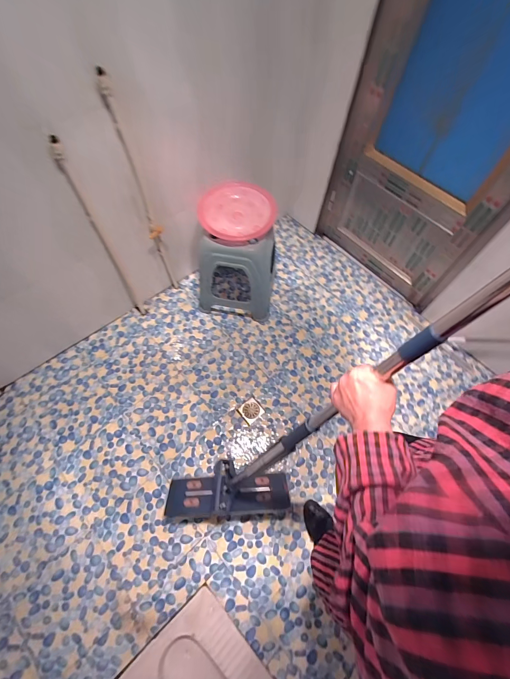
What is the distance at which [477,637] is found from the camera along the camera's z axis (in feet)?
0.334

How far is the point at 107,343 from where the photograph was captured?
1.458m

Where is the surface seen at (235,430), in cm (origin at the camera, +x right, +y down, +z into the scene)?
(-8.3, 39.6, 128.9)

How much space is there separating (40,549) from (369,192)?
2.056 meters

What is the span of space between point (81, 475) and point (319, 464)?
3.143 ft

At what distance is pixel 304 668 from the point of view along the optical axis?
95.4 cm

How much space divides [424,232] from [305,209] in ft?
2.347

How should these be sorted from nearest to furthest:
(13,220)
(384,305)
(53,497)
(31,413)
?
(13,220) < (53,497) < (31,413) < (384,305)

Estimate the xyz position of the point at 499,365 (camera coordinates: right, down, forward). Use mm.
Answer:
(1142, 121, 1386)

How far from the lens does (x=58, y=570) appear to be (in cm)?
103.9

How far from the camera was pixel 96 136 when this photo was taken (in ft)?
3.005

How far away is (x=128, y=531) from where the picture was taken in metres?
1.103

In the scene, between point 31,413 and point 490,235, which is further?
point 31,413

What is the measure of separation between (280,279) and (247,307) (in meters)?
0.303

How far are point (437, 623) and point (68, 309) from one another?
1.509 meters

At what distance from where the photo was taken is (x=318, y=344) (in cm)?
147.8

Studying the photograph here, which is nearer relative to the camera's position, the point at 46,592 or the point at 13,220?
the point at 13,220

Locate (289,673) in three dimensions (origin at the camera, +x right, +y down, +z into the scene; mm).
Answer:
(110, 1067, 950)

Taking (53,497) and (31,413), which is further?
(31,413)

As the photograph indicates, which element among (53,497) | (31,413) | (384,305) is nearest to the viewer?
(53,497)

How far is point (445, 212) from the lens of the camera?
1.228 m

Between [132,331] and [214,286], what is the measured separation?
48.1cm

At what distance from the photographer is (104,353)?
1433 mm
